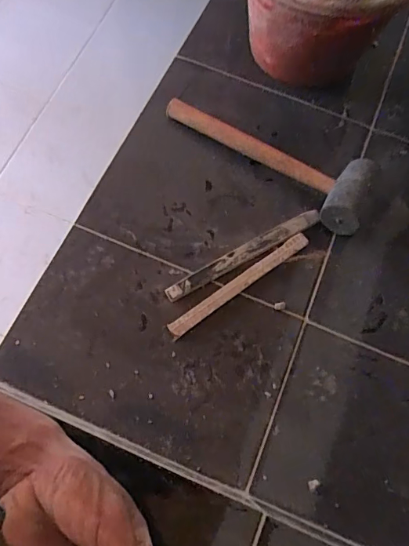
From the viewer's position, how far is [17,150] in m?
1.597

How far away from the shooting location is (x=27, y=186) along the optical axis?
5.175 ft

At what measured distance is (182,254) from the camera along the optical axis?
523mm

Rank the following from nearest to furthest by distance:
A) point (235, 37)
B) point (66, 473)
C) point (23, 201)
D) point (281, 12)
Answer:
point (66, 473), point (281, 12), point (235, 37), point (23, 201)

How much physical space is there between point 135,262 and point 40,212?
1181 mm

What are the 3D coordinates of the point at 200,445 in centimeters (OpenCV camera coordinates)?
(-0.4, 17.5, 44.6)

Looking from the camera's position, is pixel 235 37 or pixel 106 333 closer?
pixel 106 333

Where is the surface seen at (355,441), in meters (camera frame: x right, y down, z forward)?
(0.158, 0.176, 0.458)

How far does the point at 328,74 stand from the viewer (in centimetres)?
59.9

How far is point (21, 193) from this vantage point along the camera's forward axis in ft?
5.127

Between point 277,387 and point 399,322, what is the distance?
16.4 centimetres

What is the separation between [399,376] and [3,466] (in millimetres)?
399

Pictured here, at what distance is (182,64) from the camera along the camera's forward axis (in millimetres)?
629

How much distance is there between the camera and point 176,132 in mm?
589

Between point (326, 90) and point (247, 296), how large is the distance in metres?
0.331

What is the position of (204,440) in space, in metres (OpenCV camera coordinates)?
(0.000, 0.171, 0.448)

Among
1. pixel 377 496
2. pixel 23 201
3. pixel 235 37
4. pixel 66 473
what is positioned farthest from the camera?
pixel 23 201

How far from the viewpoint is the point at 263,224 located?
1.756ft

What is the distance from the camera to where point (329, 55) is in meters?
0.560

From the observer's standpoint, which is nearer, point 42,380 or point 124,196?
point 42,380

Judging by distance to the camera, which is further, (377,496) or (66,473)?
(377,496)

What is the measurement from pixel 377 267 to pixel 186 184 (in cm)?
25.7

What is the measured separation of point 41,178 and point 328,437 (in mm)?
1444
